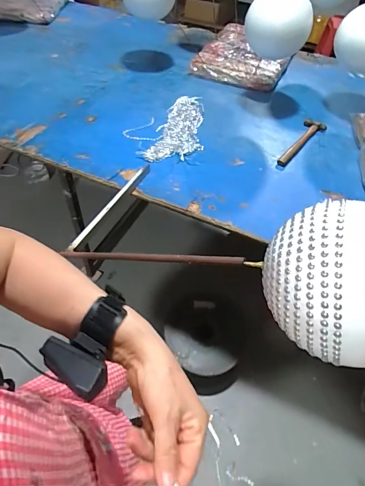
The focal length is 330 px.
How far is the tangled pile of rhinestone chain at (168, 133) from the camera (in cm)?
112.6
